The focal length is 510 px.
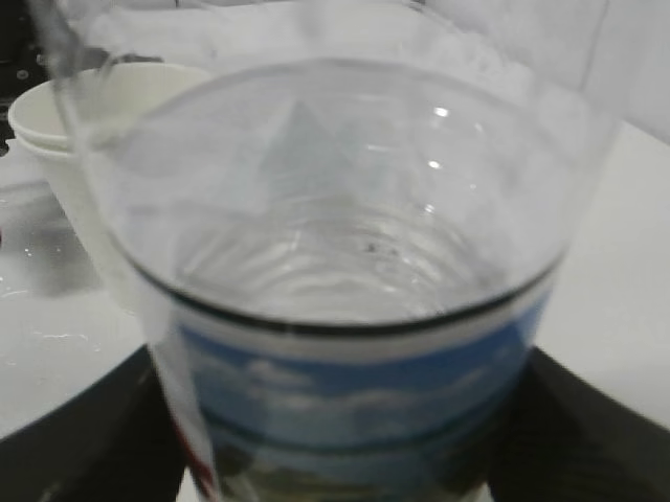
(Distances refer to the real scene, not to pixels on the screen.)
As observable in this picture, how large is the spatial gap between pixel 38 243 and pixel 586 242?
0.952 ft

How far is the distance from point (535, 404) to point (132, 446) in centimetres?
6.1

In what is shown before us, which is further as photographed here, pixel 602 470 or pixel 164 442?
pixel 164 442

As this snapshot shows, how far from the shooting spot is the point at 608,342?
20.7cm

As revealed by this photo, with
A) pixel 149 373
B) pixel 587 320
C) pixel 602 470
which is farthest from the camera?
pixel 587 320

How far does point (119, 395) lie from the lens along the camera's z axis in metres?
0.08

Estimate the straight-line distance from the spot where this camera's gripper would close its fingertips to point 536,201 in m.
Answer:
0.21

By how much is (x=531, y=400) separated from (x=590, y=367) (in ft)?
0.45

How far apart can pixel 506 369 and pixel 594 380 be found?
124mm

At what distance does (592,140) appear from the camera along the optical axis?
34.0 cm

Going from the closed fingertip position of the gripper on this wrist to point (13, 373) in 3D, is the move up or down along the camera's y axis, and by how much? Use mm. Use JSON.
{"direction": "down", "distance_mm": 32}

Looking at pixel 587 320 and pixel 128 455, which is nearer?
pixel 128 455

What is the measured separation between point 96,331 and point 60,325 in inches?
0.73

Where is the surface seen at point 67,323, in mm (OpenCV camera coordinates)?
(-121, 41, 231)

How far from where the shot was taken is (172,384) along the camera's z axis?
0.09 metres

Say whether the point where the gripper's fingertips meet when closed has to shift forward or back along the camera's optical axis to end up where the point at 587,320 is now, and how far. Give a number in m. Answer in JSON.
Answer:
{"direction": "forward", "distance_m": 0.097}

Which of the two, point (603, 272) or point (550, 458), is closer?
point (550, 458)

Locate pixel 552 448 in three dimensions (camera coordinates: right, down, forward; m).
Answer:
(0.030, 0.031, 0.073)

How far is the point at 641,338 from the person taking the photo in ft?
0.68

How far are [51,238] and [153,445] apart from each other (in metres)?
0.24

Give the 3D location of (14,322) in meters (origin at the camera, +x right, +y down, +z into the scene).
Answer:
(-0.145, 0.041, 0.233)

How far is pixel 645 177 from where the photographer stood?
31.3cm

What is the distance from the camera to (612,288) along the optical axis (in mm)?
233

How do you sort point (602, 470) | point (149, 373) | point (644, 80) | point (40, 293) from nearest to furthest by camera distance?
point (602, 470)
point (149, 373)
point (40, 293)
point (644, 80)

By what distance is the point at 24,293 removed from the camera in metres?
0.25

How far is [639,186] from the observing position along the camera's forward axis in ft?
1.00

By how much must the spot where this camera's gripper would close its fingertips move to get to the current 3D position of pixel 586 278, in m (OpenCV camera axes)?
(0.117, -0.004, 0.119)
